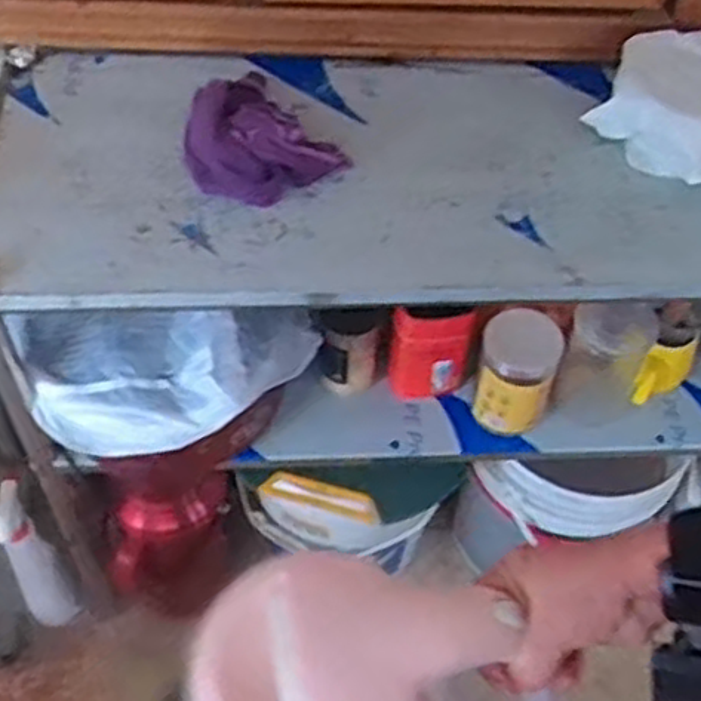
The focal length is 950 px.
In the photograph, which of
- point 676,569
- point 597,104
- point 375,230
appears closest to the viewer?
point 676,569

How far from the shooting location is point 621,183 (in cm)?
93.1

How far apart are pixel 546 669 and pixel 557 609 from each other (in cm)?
3.0

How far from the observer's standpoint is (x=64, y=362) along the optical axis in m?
0.940

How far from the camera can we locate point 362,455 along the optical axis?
1086 millimetres

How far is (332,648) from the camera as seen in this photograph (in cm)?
46.7

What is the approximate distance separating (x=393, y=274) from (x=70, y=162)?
332 mm

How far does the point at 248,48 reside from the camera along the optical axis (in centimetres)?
100.4

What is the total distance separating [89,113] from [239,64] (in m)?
0.162

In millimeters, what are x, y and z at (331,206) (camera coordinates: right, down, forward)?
(-17, -134, 880)

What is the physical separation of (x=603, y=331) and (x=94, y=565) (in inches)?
29.34

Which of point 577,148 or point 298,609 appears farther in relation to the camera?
point 577,148

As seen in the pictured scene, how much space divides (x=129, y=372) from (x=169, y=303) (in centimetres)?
11.8

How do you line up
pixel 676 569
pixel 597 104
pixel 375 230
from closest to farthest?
1. pixel 676 569
2. pixel 375 230
3. pixel 597 104

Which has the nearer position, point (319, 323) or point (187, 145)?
point (187, 145)

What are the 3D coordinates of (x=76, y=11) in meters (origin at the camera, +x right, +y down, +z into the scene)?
(-0.273, -0.340, 0.952)

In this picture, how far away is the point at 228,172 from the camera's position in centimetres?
84.7

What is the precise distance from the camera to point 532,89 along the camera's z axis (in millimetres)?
990

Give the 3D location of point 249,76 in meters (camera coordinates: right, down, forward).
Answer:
(-0.105, -0.286, 0.989)

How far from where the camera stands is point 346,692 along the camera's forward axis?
45.6 cm

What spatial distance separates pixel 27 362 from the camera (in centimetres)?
94.1

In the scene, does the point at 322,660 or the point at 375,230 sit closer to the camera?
the point at 322,660

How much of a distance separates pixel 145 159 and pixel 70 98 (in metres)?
0.121
